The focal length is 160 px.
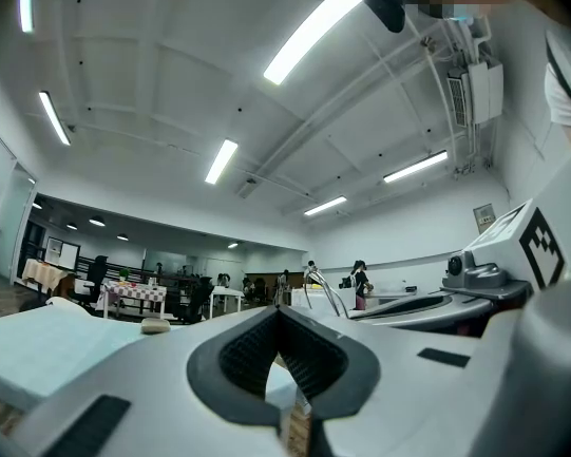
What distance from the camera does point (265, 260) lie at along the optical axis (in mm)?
5963

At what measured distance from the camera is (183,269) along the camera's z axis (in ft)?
15.569

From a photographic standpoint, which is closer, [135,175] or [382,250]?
[135,175]

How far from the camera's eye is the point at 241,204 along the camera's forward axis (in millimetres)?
4330

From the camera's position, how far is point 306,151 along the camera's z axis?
2953mm

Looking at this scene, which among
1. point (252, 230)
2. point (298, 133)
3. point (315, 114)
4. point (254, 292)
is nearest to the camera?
point (315, 114)

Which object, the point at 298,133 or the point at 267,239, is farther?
the point at 267,239

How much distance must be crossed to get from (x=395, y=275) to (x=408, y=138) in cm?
309.5

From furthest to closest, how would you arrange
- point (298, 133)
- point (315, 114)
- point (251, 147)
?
point (251, 147), point (298, 133), point (315, 114)

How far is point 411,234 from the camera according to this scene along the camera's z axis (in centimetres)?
337.2

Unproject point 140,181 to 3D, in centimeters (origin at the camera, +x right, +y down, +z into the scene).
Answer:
(-326.5, -110.2, 272.9)

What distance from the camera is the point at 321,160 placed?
124.48 inches

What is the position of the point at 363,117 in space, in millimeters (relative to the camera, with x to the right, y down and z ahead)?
(1268, -1759, 2126)

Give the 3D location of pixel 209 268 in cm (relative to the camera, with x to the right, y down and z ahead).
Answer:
(-260.7, 139.3, 503.1)

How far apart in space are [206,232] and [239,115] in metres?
2.652

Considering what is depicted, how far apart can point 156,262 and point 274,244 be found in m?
4.103

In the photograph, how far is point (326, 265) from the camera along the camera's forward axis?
198.28 inches

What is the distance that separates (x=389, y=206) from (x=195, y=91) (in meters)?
4.872

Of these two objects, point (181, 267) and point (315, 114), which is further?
point (181, 267)

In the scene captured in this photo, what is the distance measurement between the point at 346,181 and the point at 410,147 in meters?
1.514

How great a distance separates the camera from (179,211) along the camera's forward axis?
325.1cm

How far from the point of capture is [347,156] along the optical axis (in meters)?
2.863

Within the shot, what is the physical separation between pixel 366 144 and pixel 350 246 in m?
2.881
